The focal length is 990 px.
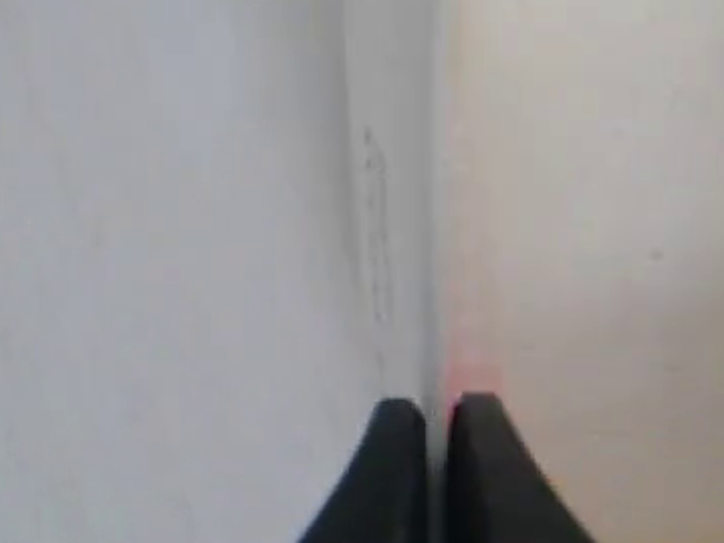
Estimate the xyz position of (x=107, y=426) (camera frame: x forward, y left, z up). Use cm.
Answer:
(30.2, 7.4, -4.5)

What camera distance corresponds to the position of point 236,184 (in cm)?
29.5

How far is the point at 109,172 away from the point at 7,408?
75mm

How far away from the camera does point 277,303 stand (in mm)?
299

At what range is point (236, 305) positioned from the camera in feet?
0.980

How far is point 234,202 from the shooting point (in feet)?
0.971

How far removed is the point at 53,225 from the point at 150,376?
0.052 meters

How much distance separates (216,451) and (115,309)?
51mm

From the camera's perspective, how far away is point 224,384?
30.1 centimetres

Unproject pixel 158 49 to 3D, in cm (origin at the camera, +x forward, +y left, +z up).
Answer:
(29.2, 5.9, 6.5)

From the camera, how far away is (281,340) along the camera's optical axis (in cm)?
30.0

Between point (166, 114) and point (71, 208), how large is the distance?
0.127ft

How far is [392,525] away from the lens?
0.088m

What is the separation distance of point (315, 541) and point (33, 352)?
23.3 cm

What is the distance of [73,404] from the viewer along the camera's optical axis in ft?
0.990

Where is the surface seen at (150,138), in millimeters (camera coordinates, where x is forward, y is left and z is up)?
(294, 62, 39)

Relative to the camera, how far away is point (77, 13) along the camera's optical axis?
0.292 metres

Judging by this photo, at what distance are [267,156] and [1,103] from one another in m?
0.077
